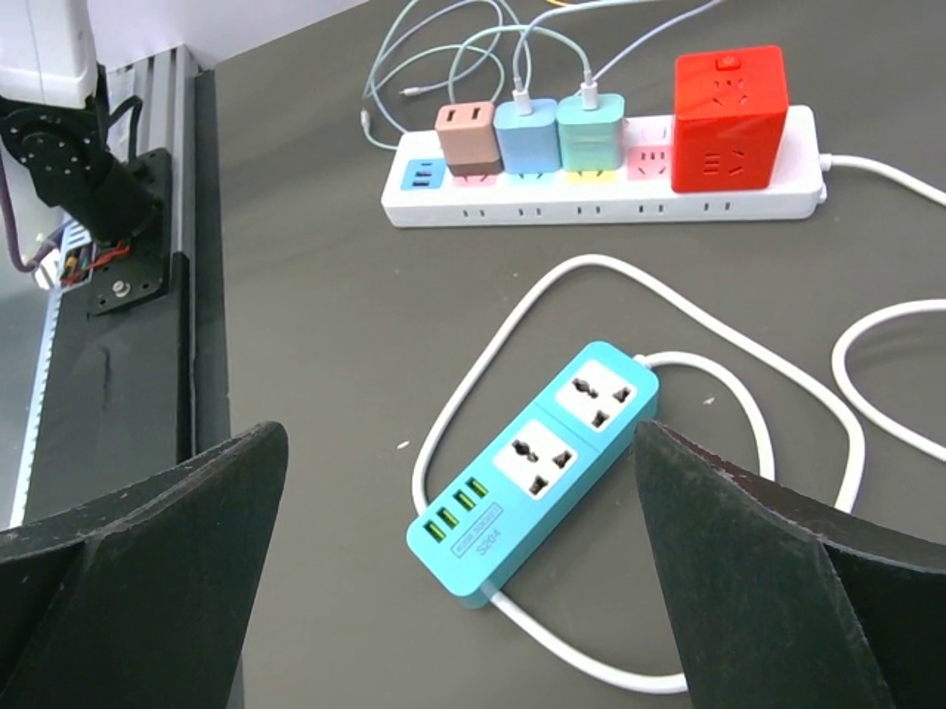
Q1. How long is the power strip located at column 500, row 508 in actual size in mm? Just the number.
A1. 158

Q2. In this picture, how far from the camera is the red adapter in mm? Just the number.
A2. 329

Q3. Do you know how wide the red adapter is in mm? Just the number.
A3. 59

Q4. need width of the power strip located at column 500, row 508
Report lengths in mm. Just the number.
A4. 55

